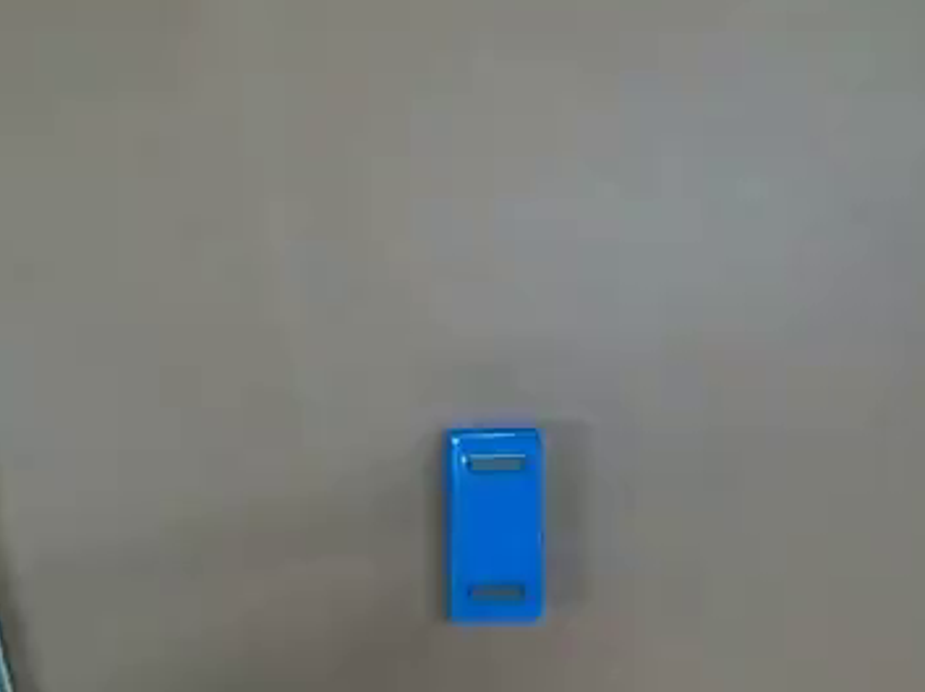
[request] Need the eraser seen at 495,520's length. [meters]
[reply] 0.108 m
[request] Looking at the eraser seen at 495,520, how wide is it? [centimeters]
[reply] 5.3 cm
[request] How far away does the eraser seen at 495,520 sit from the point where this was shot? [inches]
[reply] 22.0 in
